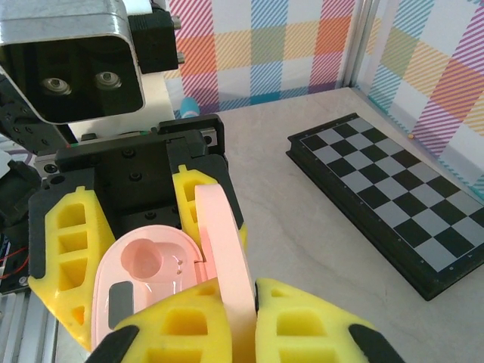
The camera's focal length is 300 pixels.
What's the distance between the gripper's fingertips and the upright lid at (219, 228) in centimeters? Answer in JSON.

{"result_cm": 2.6}

